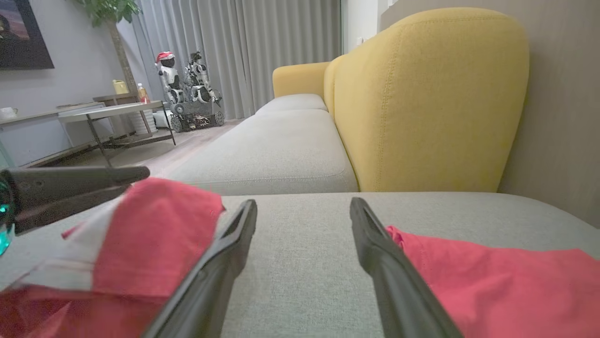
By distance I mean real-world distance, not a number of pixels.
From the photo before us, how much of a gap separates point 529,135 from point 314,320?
566 mm

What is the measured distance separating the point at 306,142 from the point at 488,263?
0.642 metres

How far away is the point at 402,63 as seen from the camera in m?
0.435

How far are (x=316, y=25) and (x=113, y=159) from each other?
2.972 meters

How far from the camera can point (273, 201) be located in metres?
0.411

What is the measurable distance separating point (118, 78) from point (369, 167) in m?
3.684

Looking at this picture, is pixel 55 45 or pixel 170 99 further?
pixel 170 99

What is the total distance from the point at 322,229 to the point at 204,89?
3.469 meters

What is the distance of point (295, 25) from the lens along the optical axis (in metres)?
3.167

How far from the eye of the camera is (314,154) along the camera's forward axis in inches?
27.09

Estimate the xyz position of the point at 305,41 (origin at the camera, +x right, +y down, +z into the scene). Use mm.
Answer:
(65, -2078, 3244)

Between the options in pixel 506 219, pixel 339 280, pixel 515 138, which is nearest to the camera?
pixel 339 280

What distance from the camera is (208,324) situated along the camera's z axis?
6.1 centimetres

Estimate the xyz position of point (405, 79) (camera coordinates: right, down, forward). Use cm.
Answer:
(20.1, -20.8, 44.0)

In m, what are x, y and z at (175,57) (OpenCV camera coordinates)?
(-1.868, -1.947, 3.377)

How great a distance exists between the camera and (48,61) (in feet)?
6.697

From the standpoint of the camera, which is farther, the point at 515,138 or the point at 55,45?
the point at 55,45

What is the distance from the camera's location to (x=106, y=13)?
8.208 feet

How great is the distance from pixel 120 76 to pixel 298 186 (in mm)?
3604

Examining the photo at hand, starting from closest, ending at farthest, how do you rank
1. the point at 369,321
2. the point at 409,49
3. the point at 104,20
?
the point at 369,321
the point at 409,49
the point at 104,20

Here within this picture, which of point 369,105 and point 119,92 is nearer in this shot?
point 369,105

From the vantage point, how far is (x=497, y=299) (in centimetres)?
16.8

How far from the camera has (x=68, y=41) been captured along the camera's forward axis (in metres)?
2.257
